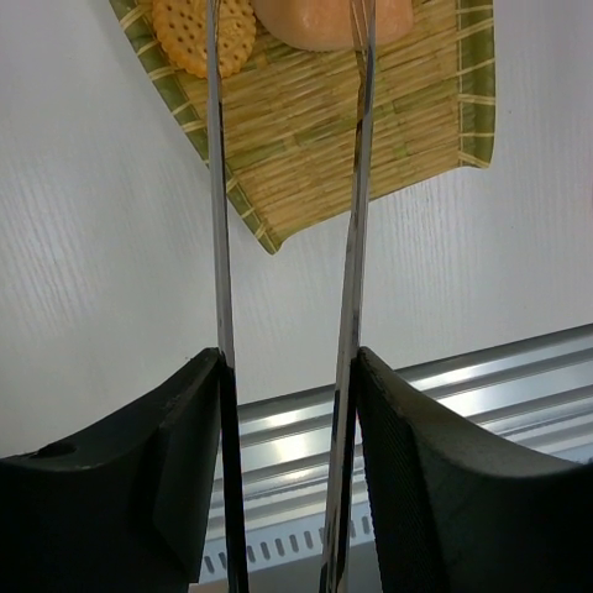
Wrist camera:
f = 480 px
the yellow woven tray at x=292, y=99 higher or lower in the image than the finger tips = higher
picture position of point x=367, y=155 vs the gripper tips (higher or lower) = higher
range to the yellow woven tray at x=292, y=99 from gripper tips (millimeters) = 150
